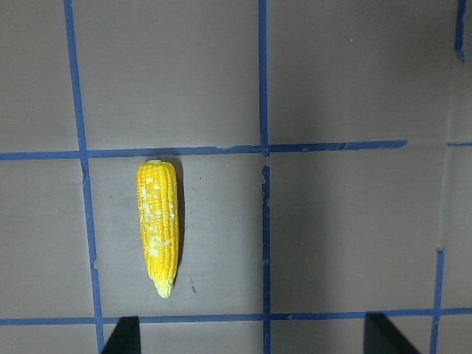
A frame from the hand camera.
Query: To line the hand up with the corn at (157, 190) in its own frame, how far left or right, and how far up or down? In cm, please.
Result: Go 9 centimetres to the left and 3 centimetres up.
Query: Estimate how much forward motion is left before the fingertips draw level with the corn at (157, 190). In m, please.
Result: 0.28 metres.
